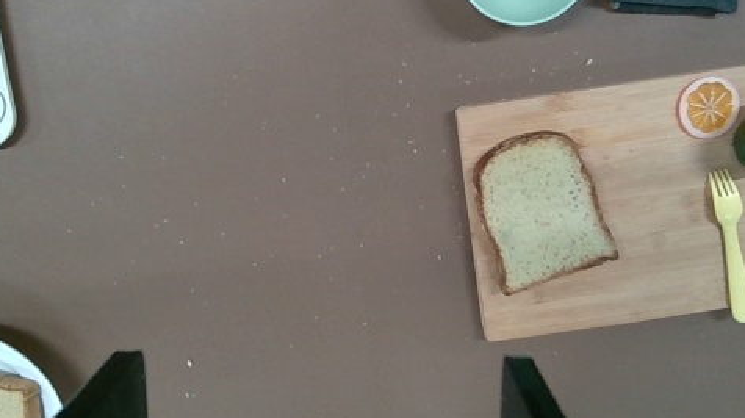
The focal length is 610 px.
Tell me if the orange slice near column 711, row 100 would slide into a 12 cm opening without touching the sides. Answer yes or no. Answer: Yes.
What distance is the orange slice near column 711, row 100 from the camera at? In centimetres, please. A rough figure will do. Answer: 56
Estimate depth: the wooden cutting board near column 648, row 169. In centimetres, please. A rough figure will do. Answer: 57
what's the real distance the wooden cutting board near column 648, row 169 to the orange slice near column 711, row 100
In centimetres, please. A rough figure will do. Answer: 8
